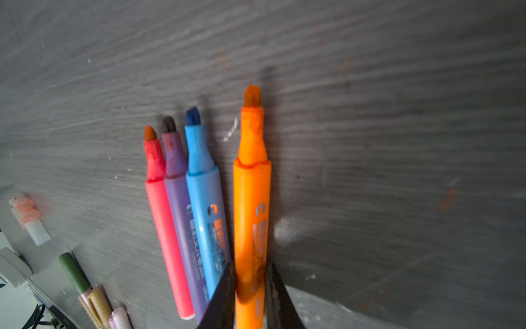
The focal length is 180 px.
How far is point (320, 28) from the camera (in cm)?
5.6
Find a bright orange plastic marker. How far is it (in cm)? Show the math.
Pixel: (253, 166)
Edges: (234, 206), (268, 206)
Span in the image = 268 - 234 = 34 px
Physical span: about 1.4 cm
Distance from the camera = focal length * physical span / span in the image = 180 * 1.4 / 34 = 7.4 cm
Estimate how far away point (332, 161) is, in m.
0.07
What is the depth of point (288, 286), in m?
0.09
